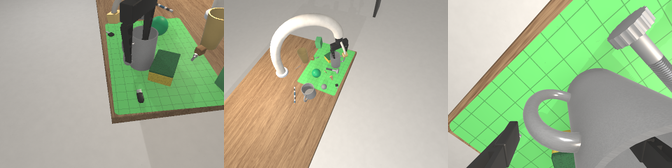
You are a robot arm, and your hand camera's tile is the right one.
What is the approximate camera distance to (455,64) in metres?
0.791

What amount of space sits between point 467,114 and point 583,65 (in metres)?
0.164

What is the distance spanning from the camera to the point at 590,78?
111mm

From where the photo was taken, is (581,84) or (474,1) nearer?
(581,84)

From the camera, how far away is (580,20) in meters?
0.128

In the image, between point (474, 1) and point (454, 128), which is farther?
point (474, 1)

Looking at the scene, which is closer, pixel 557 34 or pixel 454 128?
pixel 557 34

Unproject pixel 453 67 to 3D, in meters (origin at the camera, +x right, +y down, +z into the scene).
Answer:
(-0.705, -0.111, 0.797)

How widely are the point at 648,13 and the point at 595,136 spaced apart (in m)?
0.104

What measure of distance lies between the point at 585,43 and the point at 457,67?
96.8cm

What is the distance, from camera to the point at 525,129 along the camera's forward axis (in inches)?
6.58

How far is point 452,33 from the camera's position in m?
0.738

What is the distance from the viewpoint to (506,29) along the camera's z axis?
731 millimetres

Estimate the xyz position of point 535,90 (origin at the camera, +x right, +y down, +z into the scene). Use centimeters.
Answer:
(-3.1, 0.8, 15.1)

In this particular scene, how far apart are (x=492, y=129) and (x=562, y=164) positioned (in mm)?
105

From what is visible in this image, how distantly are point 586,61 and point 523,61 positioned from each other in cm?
7.3

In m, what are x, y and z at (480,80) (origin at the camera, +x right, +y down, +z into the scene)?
(-0.096, -0.005, 0.147)

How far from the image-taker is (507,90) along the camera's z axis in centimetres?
15.1

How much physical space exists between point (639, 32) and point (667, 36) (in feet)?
0.216

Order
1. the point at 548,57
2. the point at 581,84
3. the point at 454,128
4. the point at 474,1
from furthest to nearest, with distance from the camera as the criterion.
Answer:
1. the point at 474,1
2. the point at 454,128
3. the point at 548,57
4. the point at 581,84

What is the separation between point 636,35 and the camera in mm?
98

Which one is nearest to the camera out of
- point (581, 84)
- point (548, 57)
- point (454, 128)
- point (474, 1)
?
point (581, 84)

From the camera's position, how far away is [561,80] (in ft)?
0.482
